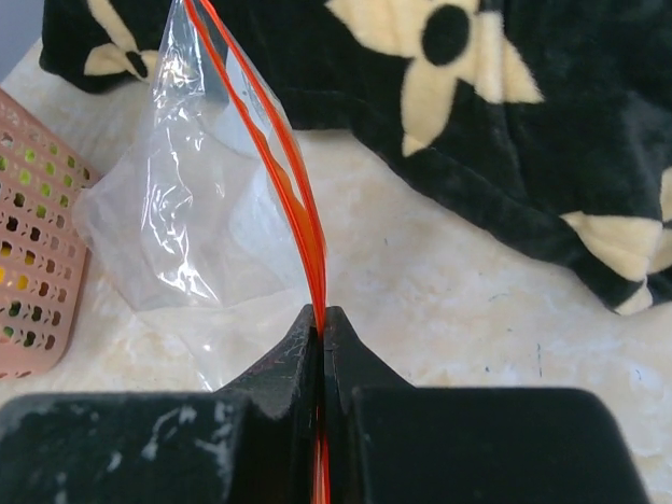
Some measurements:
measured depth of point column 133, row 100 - 0.501 metres
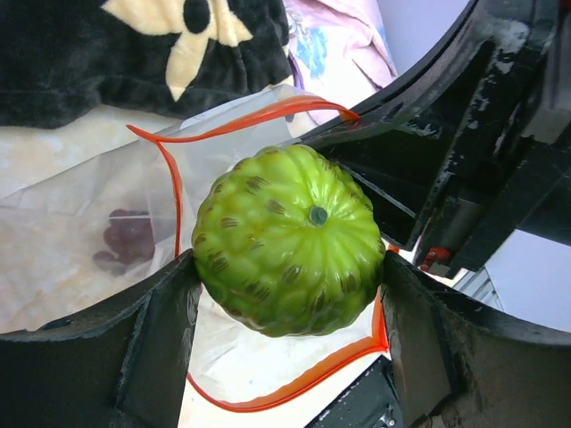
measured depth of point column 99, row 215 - 0.357 metres
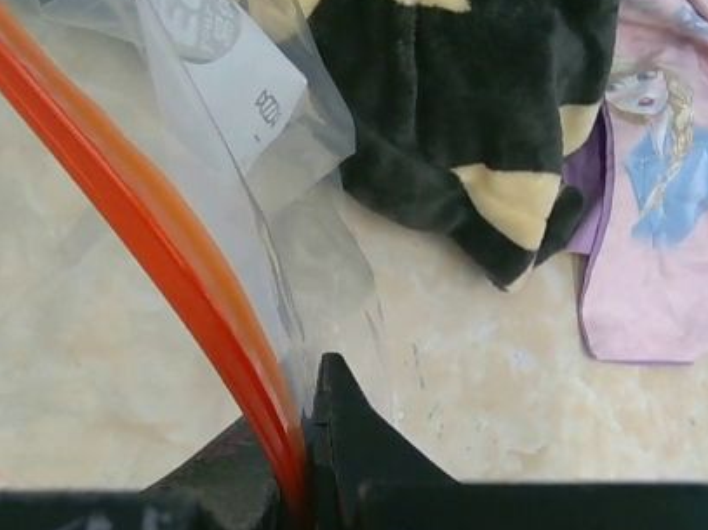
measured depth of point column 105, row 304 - 0.316 metres
